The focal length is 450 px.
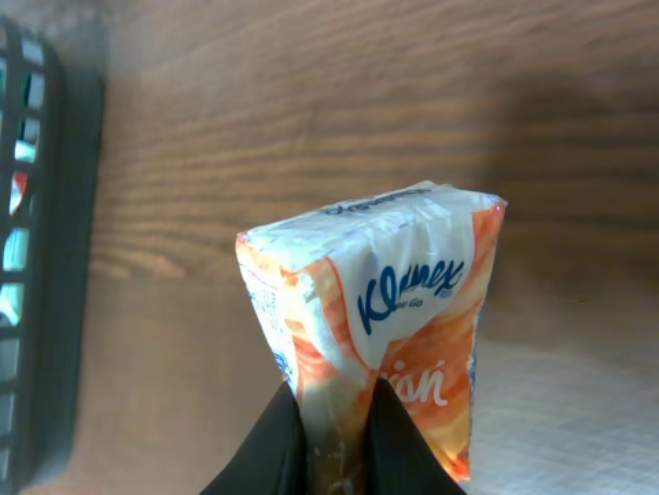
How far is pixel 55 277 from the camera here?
1.042 feet

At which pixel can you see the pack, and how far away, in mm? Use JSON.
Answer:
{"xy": [386, 297], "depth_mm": 82}

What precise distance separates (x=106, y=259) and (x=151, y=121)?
10.5 cm

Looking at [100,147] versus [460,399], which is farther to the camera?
[100,147]

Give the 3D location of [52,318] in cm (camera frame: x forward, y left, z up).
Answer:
(31.7, 19.9, -5.1)

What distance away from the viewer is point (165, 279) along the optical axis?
279 millimetres

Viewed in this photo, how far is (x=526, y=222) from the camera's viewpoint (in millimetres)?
157

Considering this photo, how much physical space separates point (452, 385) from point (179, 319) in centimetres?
19.5

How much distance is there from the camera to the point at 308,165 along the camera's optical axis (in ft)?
0.71

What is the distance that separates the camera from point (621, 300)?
0.14 m

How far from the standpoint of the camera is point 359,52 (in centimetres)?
20.3

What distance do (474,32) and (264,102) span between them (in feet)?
0.37

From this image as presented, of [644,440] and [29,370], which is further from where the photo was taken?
[29,370]

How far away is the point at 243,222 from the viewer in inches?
9.47

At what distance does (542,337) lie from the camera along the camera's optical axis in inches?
5.96

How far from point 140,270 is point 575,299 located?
0.835 feet

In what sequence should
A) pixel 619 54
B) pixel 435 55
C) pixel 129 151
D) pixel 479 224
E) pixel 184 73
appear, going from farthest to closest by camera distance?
pixel 129 151 → pixel 184 73 → pixel 435 55 → pixel 619 54 → pixel 479 224

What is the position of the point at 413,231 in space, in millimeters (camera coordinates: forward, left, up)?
(83, -16, 3)
